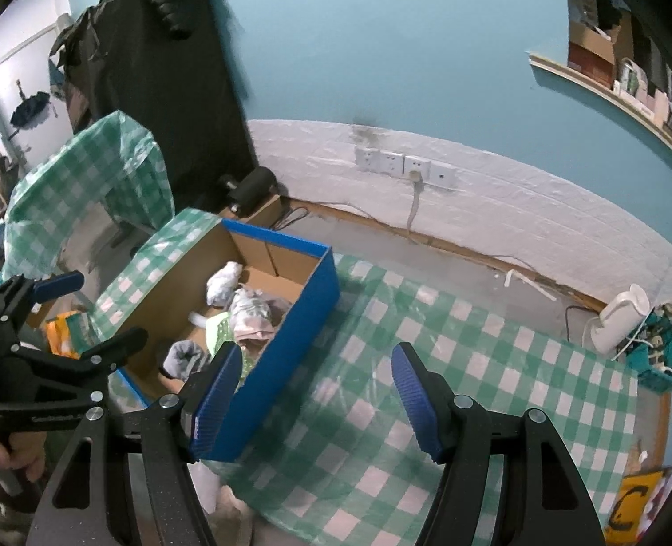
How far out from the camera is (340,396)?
1.071 ft

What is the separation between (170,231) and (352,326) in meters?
0.519

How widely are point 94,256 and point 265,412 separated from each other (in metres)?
1.714

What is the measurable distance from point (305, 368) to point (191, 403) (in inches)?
12.16

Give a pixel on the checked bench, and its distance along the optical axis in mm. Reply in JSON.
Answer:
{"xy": [484, 359], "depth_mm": 346}

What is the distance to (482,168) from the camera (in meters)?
0.683

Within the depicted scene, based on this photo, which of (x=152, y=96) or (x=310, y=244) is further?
(x=152, y=96)

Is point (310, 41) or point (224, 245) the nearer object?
point (224, 245)

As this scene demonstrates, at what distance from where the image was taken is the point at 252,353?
300mm

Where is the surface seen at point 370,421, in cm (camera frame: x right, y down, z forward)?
(4.7, 18.8, 31.0)

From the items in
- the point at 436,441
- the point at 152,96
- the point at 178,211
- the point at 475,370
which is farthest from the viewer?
the point at 178,211

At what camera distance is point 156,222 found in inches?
25.57

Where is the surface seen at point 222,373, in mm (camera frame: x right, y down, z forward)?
(-41, 36, 88)

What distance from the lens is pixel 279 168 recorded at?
110.3 cm

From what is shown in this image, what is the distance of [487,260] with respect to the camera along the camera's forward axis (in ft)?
2.922

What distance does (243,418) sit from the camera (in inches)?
10.50

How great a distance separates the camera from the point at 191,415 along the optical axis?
66 millimetres

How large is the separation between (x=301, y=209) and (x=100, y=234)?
1521 millimetres
